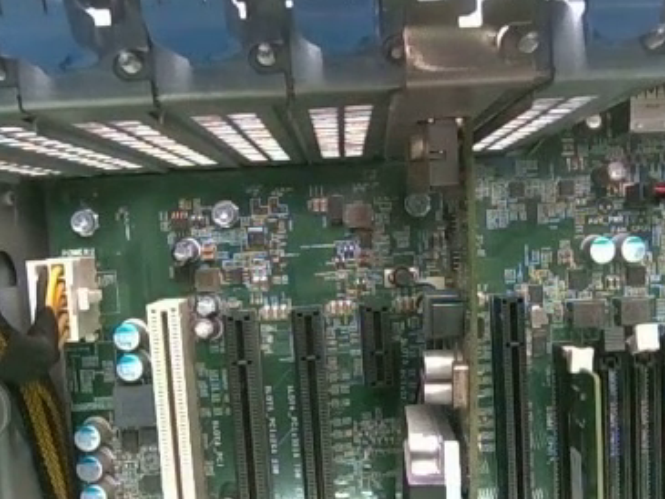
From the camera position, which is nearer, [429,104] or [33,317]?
[429,104]

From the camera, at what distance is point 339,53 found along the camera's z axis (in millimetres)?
114

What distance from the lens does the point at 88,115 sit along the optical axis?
12.5cm

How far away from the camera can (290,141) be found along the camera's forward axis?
16.8cm

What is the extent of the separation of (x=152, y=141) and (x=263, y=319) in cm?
8.3

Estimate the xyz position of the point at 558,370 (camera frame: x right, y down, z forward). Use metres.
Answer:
(0.072, 0.038, 0.220)

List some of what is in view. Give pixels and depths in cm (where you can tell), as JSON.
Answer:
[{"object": "green motherboard", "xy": [294, 303], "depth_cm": 22.5}, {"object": "gpu", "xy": [434, 467]}]

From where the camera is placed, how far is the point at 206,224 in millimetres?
226

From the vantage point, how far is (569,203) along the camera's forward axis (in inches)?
8.76

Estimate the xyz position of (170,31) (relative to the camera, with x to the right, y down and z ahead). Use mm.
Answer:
(-22, -30, 104)

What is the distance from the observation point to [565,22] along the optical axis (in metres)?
0.113

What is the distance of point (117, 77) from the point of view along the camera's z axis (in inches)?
4.54

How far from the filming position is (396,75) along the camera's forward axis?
116mm

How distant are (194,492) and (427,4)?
16.1cm

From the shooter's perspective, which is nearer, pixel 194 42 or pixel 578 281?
pixel 194 42

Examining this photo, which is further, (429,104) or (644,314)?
(644,314)

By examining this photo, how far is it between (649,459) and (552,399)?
0.038m
